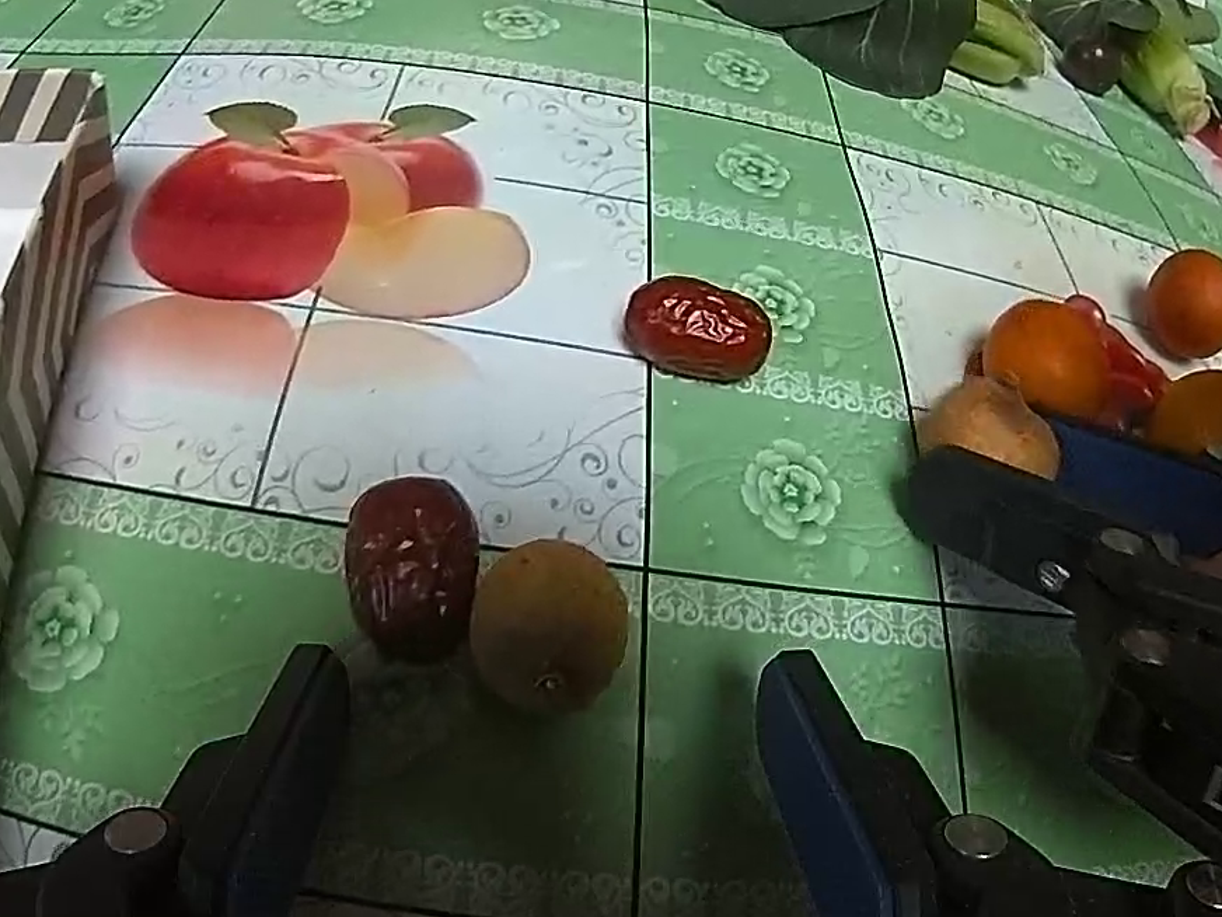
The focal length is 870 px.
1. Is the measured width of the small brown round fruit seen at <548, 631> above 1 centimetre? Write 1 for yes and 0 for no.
1
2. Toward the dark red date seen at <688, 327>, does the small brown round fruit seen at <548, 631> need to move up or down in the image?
up
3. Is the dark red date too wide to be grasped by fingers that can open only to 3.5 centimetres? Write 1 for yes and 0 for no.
0
